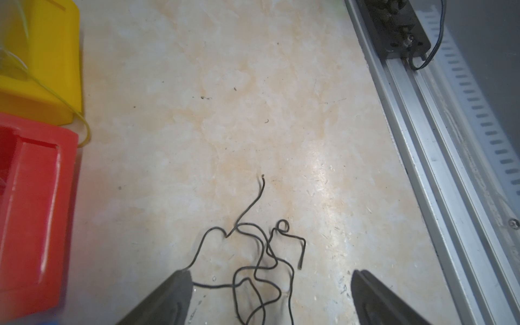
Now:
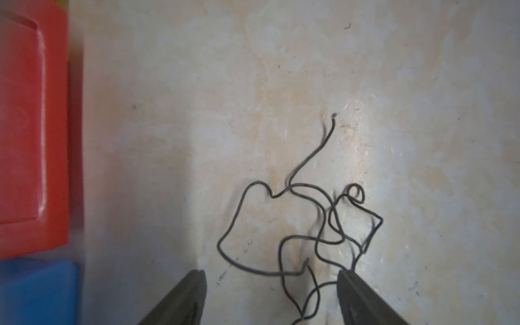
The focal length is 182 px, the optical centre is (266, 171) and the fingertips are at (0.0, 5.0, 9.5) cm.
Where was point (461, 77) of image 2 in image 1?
[339, 141]
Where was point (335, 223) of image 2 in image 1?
[269, 250]
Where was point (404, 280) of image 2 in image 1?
[336, 286]
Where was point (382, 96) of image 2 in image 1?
[294, 158]
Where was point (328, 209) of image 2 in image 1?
[265, 240]
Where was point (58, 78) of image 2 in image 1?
[69, 177]
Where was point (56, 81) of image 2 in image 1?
[67, 179]
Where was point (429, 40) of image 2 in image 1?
[316, 124]
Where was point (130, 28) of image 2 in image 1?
[120, 136]
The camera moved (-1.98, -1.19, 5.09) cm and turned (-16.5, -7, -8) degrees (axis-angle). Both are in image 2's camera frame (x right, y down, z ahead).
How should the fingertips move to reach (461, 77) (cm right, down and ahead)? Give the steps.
In image 1: (339, 141)
Lens distortion: small
Corrected for the turn = (339, 141) rotated by (16.5, 7, 8) degrees = (383, 93)
Disparity in x = 383 - 461 = -78 px
Pixels from centre = 383 - 266 = 117 px
Depth = (focal length · move right - pixels from centre · move ahead) / disparity = (182 · (-1.98) - 117 · 5.09) / (-78) = (-360.36 - 595.53) / (-78) = -955.89 / (-78) = 12.3 cm
Right of the camera ≈ 13.2 cm
Down from the camera ≈ -6.1 cm
From the fingertips = (right, down, depth) - fingertips = (13.2, -6.1, 12.3) - (0.0, 5.0, 9.5) = (13.2, -11.1, 2.8) cm
Between the fingers? no
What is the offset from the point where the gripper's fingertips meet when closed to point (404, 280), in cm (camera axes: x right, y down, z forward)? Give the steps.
In image 1: (336, 286)
Lens distortion: small
Corrected for the turn = (336, 286) rotated by (16.5, 7, 8) degrees = (339, 235)
Disparity in x = 339 - 404 = -65 px
Pixels from centre = 339 - 266 = 73 px
Depth = (focal length · move right - pixels from centre · move ahead) / disparity = (182 · (-1.98) - 73 · 5.09) / (-65) = (-360.36 - 371.57) / (-65) = -731.93 / (-65) = 11.3 cm
Right of the camera ≈ 8.6 cm
Down from the camera ≈ 6.3 cm
From the fingertips = (right, down, depth) - fingertips = (8.6, 6.3, 11.3) - (0.0, 5.0, 9.5) = (8.6, 1.3, 1.8) cm
Between the fingers? no
